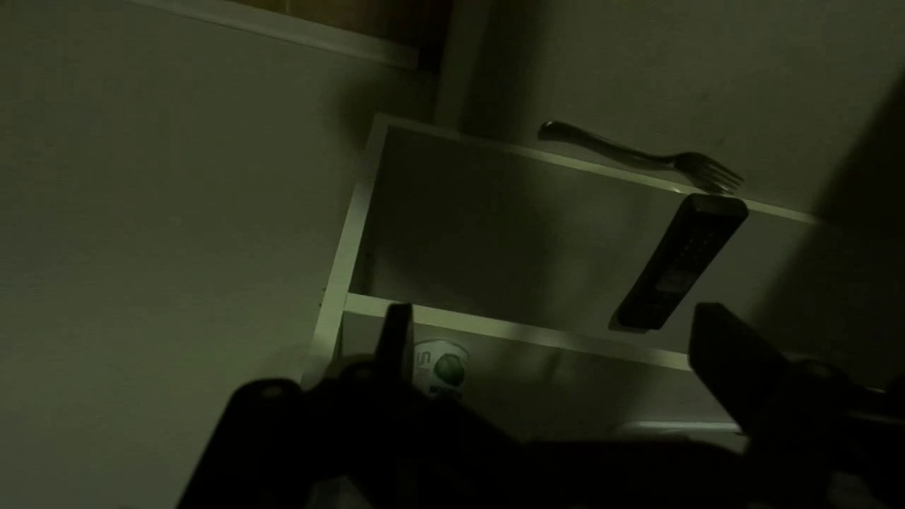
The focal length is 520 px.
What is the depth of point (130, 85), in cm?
94.3
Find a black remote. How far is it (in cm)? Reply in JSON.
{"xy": [682, 262], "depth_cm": 50.8}
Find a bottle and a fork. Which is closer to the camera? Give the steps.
Bottle: pixel (446, 367), depth ≈ 35.8 cm
Fork: pixel (636, 155), depth ≈ 45.2 cm
Comparison: 35.8 < 45.2
Closer to the camera: bottle
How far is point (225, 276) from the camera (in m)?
0.73
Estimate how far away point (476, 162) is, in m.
0.46
